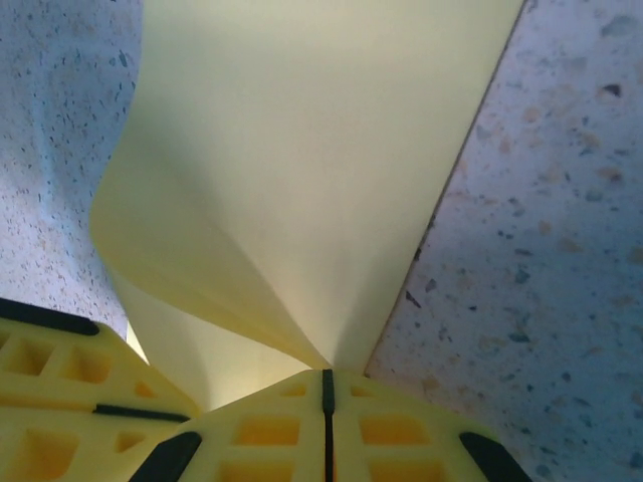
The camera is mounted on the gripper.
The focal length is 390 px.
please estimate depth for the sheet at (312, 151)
approx. 8.7 cm
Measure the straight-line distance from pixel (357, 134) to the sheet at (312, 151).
approx. 1.2 cm
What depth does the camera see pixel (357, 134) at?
approx. 8.0 cm
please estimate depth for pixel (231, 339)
approx. 11.0 cm
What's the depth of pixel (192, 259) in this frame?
approx. 11.5 cm
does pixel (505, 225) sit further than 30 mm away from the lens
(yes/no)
yes
